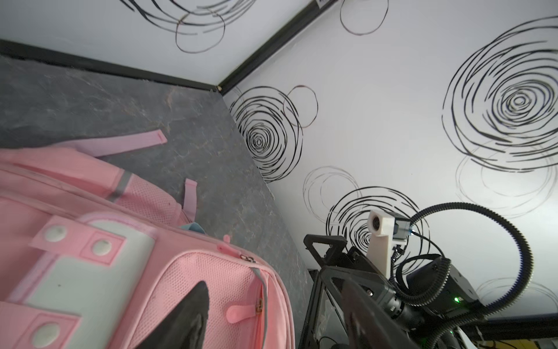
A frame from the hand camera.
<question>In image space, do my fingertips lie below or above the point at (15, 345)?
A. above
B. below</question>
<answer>A. above</answer>
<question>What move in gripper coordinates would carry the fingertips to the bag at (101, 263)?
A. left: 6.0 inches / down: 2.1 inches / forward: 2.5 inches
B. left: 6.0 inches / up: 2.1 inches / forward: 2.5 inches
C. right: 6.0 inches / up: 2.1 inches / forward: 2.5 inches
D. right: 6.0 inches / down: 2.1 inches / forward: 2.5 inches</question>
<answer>A. left: 6.0 inches / down: 2.1 inches / forward: 2.5 inches</answer>
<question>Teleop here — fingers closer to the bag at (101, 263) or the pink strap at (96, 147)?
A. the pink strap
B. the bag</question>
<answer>B. the bag</answer>
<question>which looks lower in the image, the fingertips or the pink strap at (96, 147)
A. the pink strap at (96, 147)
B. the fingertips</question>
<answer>B. the fingertips</answer>
